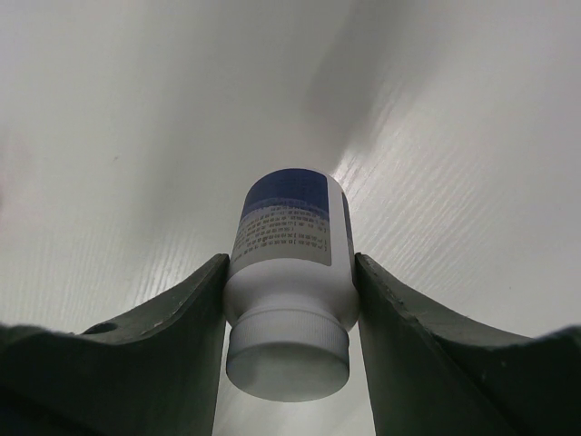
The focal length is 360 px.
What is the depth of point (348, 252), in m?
0.130
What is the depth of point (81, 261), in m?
0.257
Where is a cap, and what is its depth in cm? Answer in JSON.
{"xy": [287, 354], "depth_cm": 10.1}
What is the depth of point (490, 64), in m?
0.175
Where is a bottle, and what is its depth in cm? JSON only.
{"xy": [291, 299], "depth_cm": 10.7}
